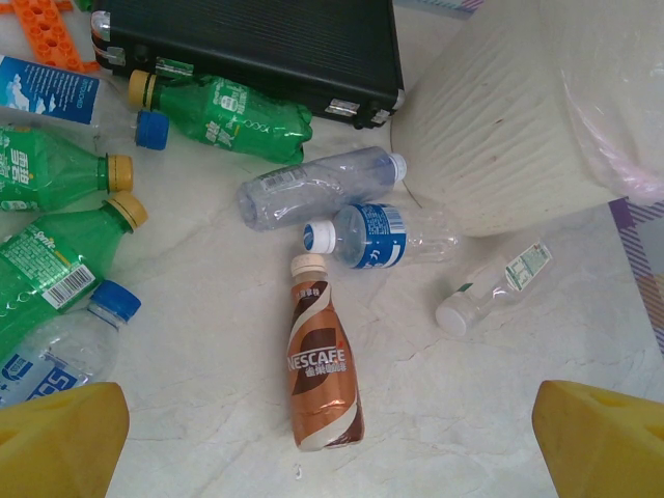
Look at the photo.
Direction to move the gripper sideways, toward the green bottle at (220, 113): left.
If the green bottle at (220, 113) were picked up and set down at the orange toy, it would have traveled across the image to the left.
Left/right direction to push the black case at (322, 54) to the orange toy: left.
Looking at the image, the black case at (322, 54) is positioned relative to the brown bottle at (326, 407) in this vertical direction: up.
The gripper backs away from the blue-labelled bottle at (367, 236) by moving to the left.
